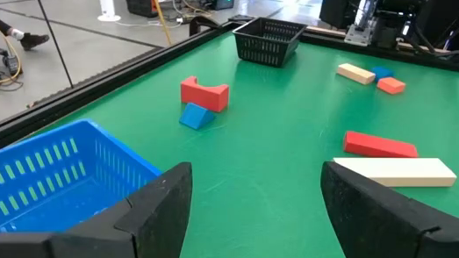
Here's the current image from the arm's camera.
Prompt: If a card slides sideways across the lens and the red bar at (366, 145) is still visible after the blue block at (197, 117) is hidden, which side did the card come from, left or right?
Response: left

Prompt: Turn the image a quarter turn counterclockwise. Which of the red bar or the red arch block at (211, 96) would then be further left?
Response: the red arch block

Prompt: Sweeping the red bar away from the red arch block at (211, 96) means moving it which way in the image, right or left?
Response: right

